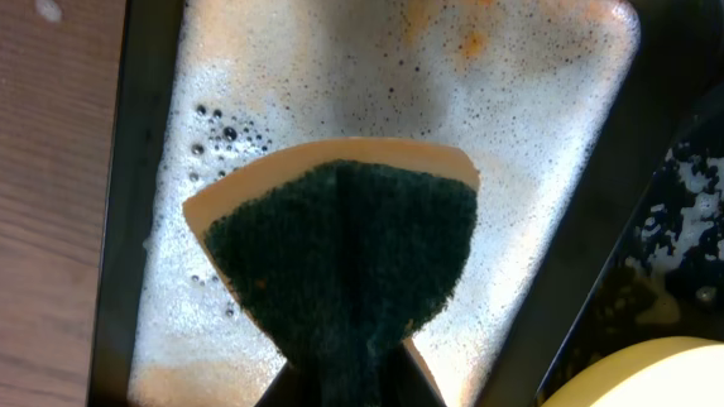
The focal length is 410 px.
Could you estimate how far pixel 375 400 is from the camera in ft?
0.239

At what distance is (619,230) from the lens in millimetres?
157

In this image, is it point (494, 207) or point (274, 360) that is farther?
point (274, 360)

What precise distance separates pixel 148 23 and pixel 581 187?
0.598ft

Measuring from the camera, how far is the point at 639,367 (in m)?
0.203

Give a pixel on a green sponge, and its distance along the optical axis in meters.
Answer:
[341,259], 0.073 meters

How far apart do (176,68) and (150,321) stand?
121 millimetres

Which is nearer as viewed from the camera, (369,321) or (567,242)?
(369,321)

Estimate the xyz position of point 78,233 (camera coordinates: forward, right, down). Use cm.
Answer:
(19.6, -13.9, 1.5)

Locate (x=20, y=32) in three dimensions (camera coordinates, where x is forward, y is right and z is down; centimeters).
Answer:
(16.6, -14.3, -7.2)

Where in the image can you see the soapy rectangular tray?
(384,77)

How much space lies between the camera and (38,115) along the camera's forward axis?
177mm

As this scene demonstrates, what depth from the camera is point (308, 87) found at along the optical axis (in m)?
0.168

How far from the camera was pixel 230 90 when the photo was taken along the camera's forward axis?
167 millimetres

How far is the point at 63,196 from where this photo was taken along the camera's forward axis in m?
0.190

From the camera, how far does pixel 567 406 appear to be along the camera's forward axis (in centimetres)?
20.4

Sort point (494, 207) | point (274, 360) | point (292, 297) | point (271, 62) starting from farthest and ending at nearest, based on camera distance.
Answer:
point (274, 360) → point (494, 207) → point (271, 62) → point (292, 297)

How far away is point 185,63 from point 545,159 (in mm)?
156

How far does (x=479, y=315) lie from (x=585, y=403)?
0.067 m
